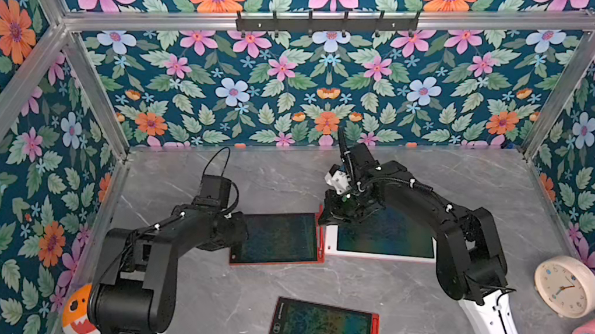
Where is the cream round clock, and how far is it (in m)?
(569, 287), 0.871 m
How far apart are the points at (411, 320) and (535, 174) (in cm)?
63.2
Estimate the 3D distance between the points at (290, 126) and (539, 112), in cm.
68.7
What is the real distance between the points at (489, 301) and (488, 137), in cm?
71.6
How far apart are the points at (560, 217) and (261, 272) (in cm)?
80.5
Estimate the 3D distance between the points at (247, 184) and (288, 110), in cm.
23.2
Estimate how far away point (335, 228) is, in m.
1.053
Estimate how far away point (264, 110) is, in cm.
116.9
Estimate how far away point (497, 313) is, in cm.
65.8
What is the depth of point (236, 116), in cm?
118.2
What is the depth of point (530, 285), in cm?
95.9
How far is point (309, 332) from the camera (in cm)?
89.0
